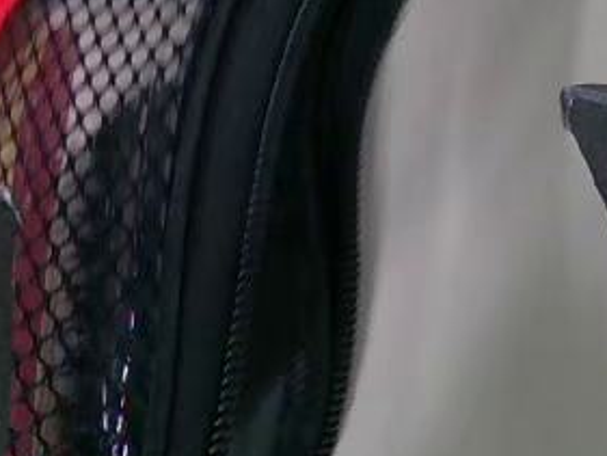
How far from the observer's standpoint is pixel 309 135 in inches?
4.87

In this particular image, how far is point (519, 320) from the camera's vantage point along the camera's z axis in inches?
5.21

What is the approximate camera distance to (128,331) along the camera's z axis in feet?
0.385

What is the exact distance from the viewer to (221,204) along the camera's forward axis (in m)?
0.120

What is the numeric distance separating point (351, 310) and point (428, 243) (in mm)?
16

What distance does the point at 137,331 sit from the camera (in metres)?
0.117

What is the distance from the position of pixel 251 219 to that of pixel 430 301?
0.034 m

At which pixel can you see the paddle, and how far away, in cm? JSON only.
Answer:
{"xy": [70, 158], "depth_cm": 12.2}

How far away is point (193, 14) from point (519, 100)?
5.3cm

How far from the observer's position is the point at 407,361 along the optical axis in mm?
135

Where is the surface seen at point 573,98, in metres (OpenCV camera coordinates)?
(0.031, -0.015, 0.101)

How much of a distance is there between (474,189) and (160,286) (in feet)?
0.171

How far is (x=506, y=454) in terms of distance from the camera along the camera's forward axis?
12.9cm

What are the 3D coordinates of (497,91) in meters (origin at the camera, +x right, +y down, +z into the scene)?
(0.031, -0.022, 0.138)

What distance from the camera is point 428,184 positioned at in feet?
0.454
